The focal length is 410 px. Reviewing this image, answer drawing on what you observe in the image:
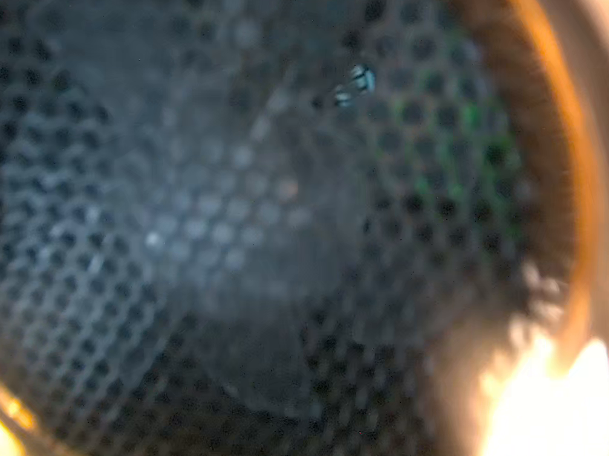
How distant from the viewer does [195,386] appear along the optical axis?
0.210ft

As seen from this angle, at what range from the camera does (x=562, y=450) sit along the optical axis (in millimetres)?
58

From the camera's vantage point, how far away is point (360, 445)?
0.065 metres

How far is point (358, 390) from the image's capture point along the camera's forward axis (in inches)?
2.53

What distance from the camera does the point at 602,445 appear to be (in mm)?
56
